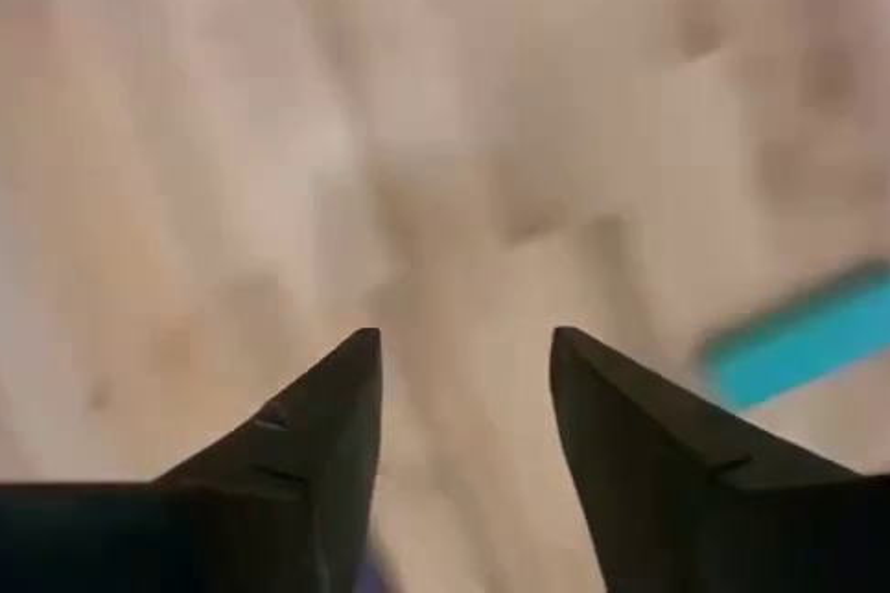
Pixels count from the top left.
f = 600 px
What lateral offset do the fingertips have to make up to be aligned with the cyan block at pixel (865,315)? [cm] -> 14.5 to the right
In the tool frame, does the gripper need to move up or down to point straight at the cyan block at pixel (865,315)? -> down
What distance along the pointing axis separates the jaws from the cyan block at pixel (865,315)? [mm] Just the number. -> 93
